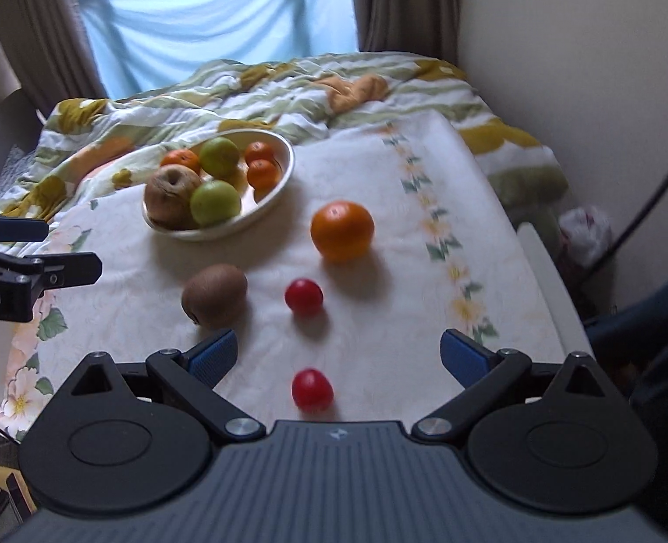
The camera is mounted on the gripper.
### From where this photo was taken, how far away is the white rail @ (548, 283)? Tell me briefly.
Somewhere near 242 mm.

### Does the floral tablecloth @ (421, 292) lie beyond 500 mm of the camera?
No

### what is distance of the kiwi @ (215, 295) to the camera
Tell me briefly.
256 mm or so.

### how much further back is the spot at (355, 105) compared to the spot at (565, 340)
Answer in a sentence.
The spot at (355, 105) is 621 mm farther back.

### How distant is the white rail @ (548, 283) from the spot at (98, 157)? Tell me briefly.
Estimated: 1122 mm.

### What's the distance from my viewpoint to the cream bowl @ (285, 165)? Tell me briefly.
Depth: 373 mm.

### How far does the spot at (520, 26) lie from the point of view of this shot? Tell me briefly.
Close to 645 mm.

